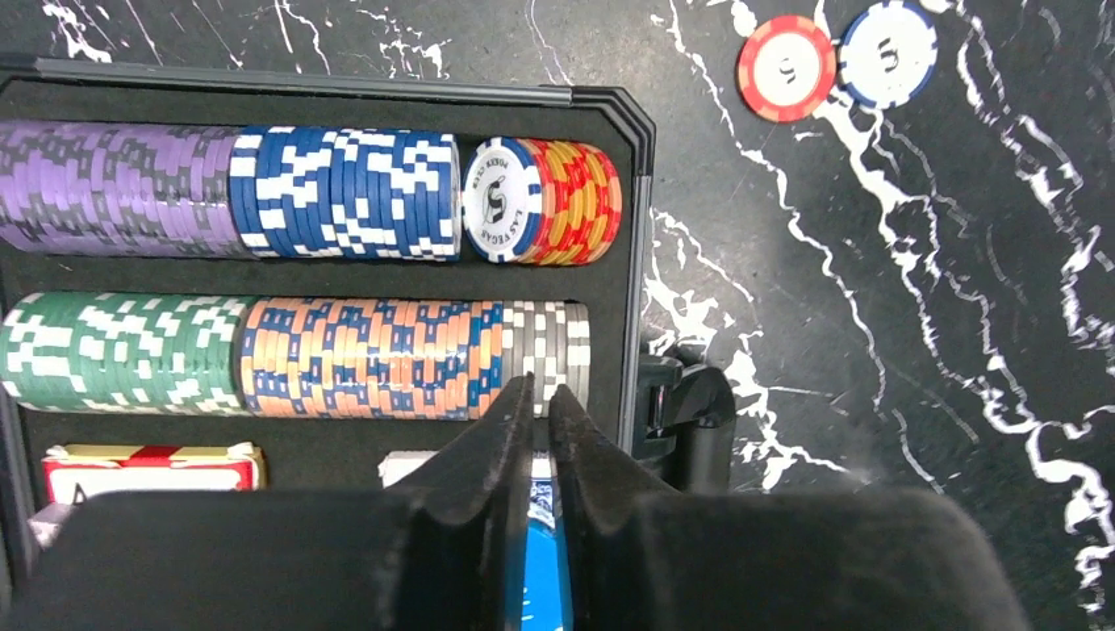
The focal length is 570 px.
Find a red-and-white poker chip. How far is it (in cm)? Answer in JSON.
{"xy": [788, 55], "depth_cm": 22.2}
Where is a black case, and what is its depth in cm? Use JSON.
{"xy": [322, 452], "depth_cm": 19.2}
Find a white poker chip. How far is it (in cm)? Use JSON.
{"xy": [888, 46], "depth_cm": 22.4}
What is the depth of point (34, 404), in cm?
17.1
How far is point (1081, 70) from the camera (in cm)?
23.4
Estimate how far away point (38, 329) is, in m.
0.164
